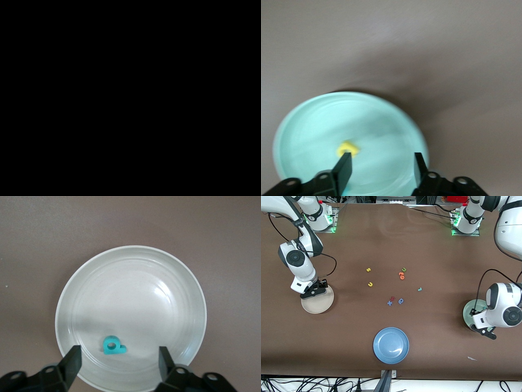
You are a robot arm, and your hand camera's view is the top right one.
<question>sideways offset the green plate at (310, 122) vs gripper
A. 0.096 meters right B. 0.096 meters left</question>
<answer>B.</answer>
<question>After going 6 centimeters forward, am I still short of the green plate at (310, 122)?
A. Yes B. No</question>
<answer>B.</answer>
